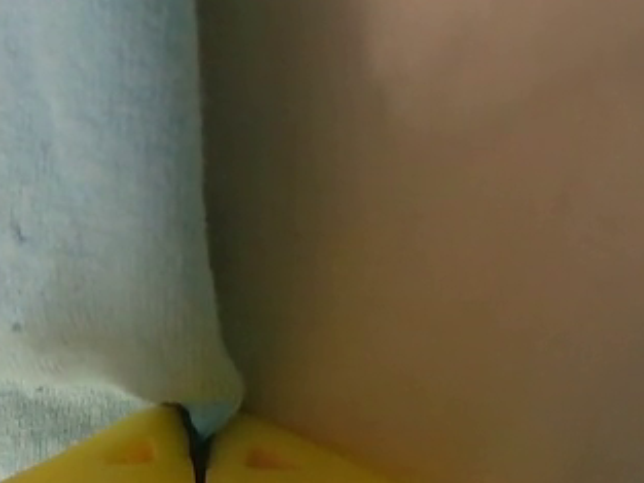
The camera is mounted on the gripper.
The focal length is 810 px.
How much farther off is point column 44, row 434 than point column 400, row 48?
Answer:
4.7 cm
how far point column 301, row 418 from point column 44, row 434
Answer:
4.2 cm
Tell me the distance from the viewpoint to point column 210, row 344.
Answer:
8.7 cm
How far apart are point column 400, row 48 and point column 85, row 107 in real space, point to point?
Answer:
3.3 cm
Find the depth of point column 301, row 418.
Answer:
8.9 cm
